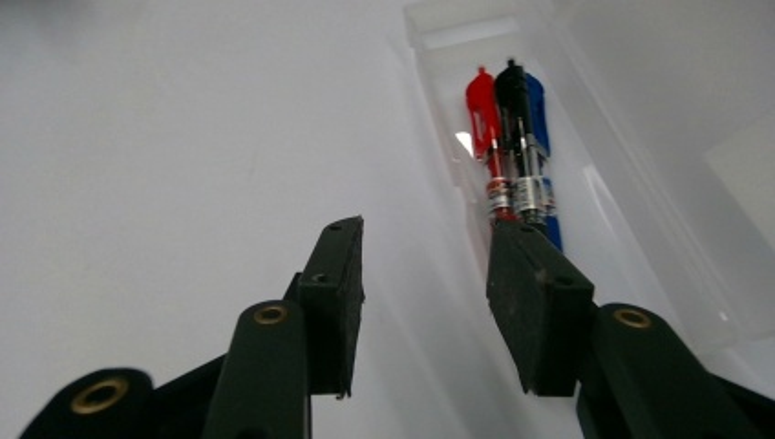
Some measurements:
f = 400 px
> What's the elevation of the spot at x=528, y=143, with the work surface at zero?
0.7 inches
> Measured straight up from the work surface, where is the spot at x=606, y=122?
0.0 inches
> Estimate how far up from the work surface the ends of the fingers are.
2.4 inches
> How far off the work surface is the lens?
6.5 inches
